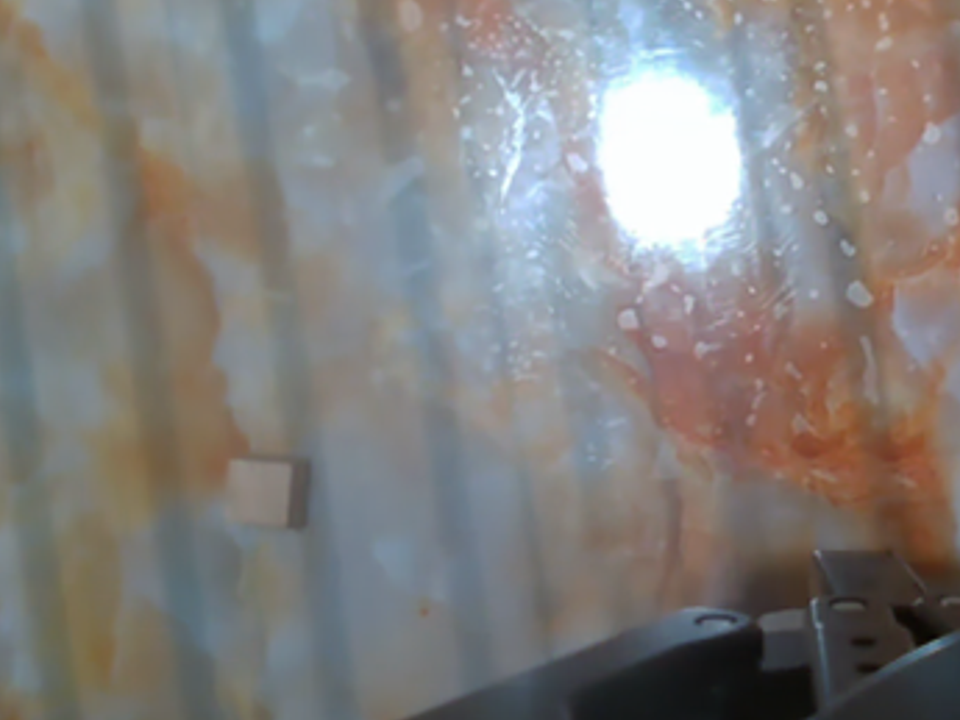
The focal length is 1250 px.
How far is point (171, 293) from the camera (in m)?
0.410
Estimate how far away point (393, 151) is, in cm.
40.8
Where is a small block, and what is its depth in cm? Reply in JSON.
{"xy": [268, 479], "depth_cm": 40.6}
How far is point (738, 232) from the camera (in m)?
0.403
